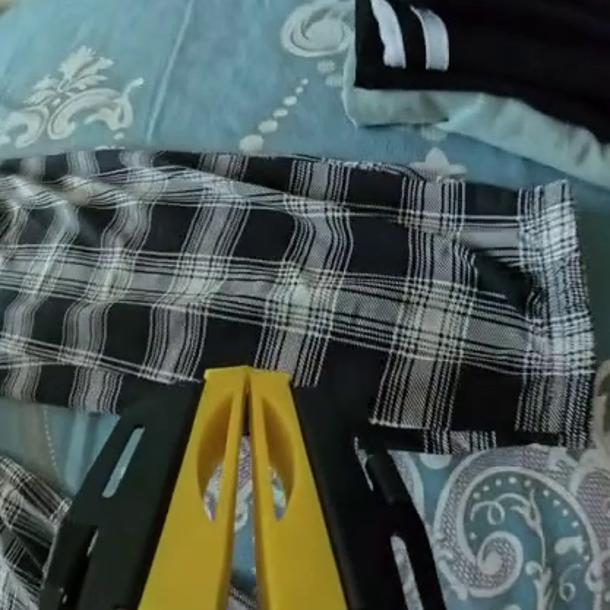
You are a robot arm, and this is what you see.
depth reading for the surface at 581,351 (centimeters) = 23.7
the surface at 190,199 rearward offset from the surface at 577,582 (centimeters) = 14.8
straight-line distance the surface at 201,199 to the surface at 410,182 (centimeters) = 17.0
the surface at 442,433 depth (from camera) (centimeters) = 24.5
